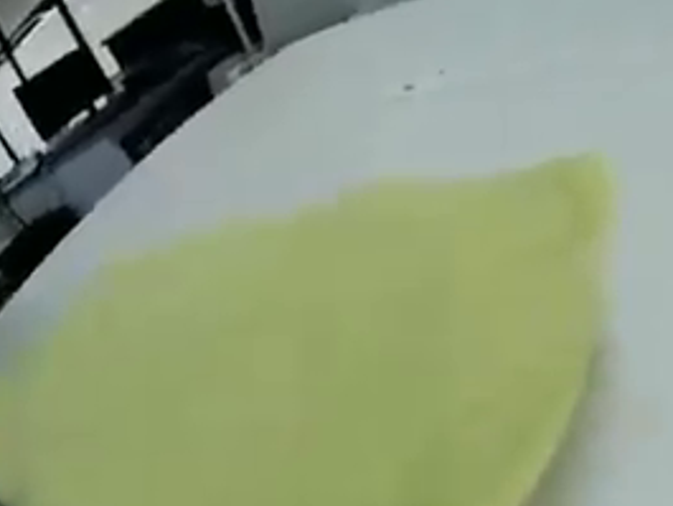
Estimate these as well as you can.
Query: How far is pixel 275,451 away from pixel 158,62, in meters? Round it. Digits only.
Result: 2.58
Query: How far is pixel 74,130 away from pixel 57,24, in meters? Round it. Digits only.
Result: 2.29
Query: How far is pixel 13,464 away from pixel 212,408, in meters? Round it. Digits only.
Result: 0.16
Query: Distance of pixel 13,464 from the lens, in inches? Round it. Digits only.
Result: 10
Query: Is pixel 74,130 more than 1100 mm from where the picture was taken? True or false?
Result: true
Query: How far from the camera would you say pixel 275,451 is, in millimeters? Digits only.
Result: 168
